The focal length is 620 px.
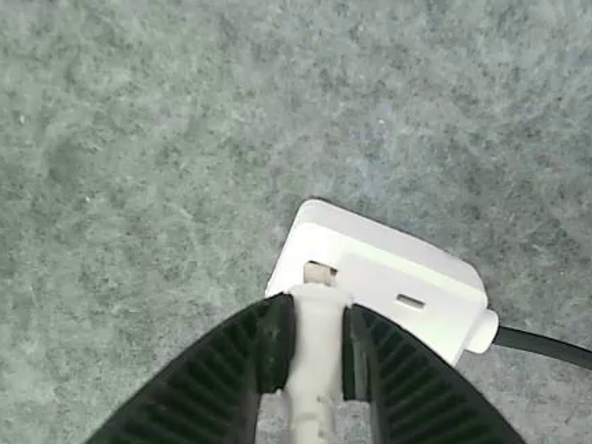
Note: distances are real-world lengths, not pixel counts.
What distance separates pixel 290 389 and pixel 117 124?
7.2cm

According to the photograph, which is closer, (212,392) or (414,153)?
(212,392)

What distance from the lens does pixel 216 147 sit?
14.7 cm

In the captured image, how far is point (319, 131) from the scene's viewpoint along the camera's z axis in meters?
0.143

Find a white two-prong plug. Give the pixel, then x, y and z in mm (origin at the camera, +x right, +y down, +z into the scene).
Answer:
(311, 374), at (3, 29, 120)

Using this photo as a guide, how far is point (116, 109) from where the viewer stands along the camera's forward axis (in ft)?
0.477

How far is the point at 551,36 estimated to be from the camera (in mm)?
131

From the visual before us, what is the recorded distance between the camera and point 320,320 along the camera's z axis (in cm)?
12.8

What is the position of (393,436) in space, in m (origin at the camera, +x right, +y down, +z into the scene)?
(0.015, 0.032, 0.092)

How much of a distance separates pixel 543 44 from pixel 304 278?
0.075 metres

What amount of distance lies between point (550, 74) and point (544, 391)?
0.086 metres

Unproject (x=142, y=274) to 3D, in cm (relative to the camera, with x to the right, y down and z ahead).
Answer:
(-3.8, 1.3, 16.1)

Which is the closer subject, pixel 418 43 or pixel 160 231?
pixel 418 43

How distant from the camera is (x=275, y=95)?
5.55 inches

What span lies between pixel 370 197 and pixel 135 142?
0.184ft

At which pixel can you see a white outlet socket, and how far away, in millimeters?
[392, 279], 140 millimeters

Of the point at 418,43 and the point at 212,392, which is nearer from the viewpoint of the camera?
the point at 212,392

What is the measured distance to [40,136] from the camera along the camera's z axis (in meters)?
0.149

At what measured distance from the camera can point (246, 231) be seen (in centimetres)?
15.4
